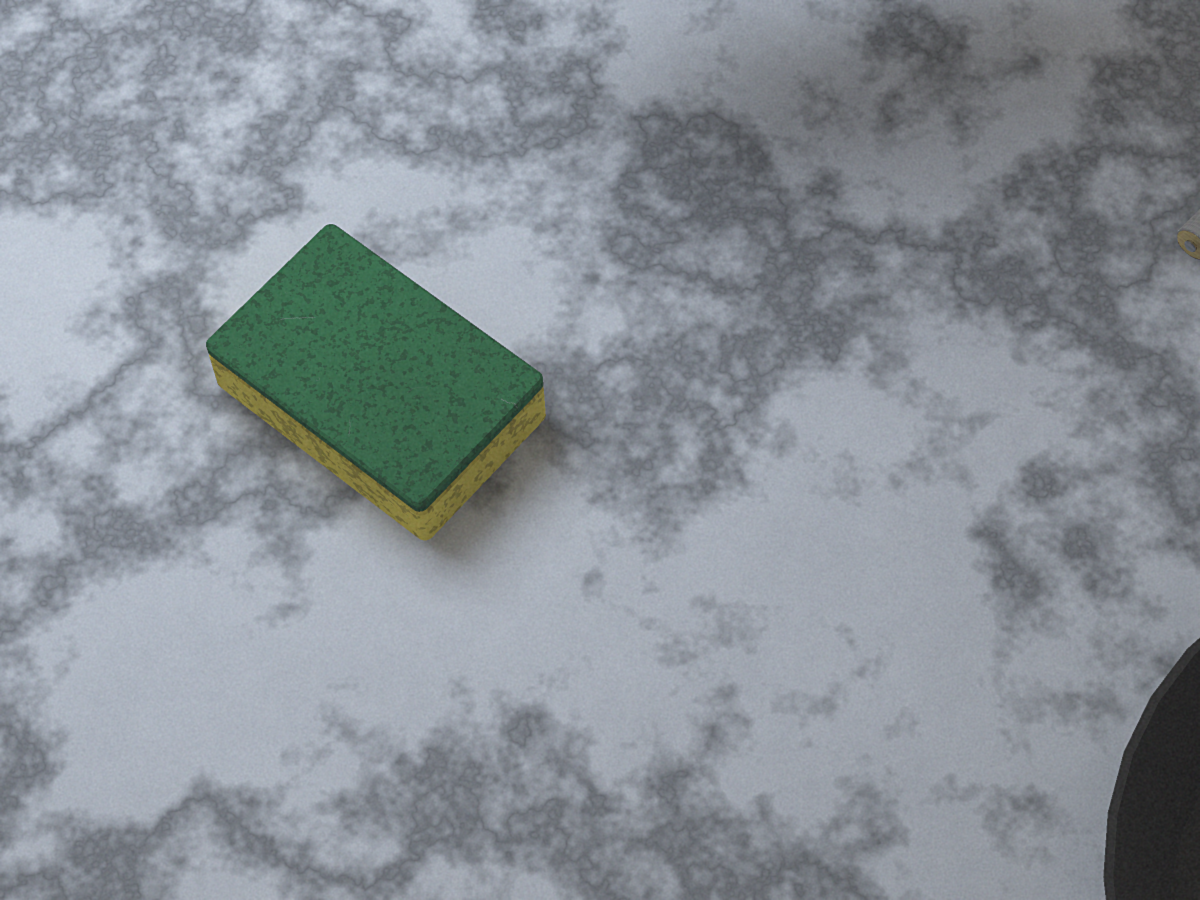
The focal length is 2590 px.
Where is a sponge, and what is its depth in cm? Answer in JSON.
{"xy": [378, 380], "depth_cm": 89.0}
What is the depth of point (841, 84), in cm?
98.0
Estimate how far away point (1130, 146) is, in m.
0.964
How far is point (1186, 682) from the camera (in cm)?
82.0
